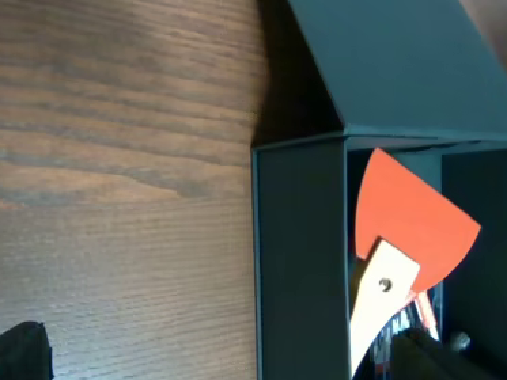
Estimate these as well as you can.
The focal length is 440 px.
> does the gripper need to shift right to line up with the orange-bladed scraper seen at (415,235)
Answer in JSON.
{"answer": true}
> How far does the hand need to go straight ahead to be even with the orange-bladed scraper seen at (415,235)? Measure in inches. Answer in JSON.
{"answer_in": 7.2}
